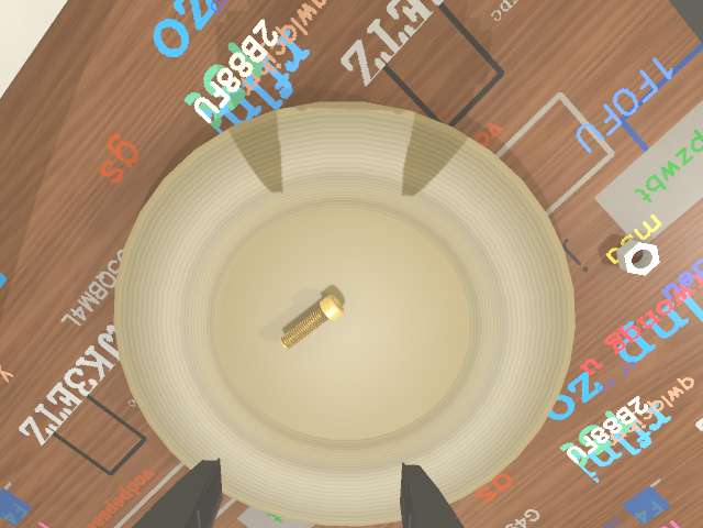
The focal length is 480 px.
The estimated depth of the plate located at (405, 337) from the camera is 263 millimetres.
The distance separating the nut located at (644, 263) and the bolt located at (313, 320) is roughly 174 millimetres.
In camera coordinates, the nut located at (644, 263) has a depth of 247 millimetres.
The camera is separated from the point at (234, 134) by 221 millimetres.
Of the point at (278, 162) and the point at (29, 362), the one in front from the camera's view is the point at (278, 162).
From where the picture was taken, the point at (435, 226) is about 242 millimetres away.
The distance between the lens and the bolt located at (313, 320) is 251 millimetres.
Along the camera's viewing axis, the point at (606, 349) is 267 millimetres out.
